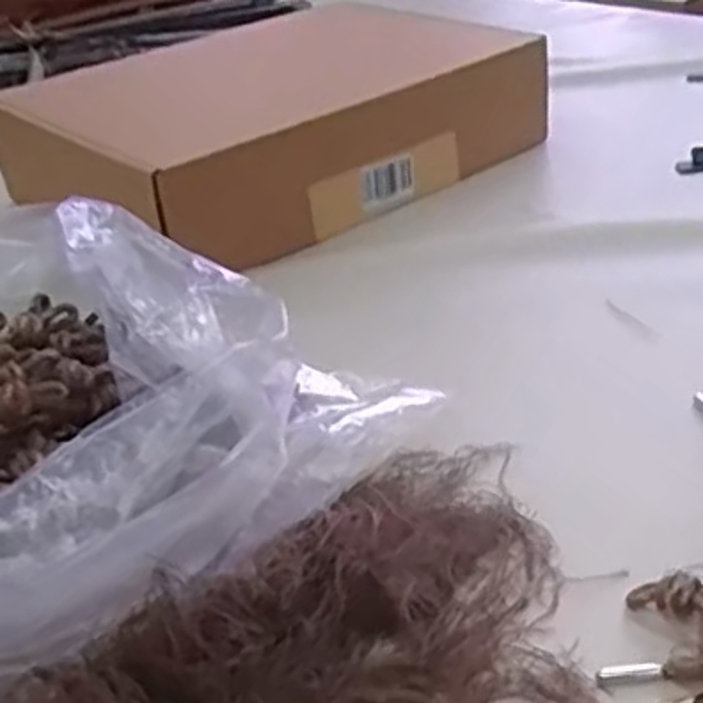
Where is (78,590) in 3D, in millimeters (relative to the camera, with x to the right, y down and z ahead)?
(-91, 80, 344)

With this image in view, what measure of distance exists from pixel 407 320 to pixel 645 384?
0.14 meters

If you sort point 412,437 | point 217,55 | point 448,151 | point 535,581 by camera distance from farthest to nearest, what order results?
point 217,55 > point 448,151 > point 412,437 > point 535,581

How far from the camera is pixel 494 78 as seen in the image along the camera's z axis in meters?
0.76

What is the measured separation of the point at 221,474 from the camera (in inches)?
15.45

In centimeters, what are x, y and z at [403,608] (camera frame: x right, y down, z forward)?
(2.0, 9.7, 37.6)

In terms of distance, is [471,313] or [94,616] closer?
[94,616]

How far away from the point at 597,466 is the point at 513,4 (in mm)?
849

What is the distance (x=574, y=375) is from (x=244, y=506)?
0.690ft

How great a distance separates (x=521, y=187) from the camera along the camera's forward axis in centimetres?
75.4

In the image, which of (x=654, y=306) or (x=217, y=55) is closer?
(x=654, y=306)

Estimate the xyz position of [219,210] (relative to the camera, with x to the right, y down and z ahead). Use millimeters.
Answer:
(-82, -88, 637)

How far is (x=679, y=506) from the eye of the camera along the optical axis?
487 millimetres

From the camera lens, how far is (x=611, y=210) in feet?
2.33

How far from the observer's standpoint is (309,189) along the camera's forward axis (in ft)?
2.22

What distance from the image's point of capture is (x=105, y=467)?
0.36 metres

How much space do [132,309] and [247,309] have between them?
2.03 inches

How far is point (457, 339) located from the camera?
0.55m

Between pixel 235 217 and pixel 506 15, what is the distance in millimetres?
655

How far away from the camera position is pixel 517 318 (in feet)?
1.87

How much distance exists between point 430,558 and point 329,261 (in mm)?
272

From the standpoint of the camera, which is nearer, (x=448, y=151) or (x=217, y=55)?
(x=448, y=151)

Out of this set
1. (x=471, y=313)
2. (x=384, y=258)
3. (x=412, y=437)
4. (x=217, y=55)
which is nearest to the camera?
(x=412, y=437)
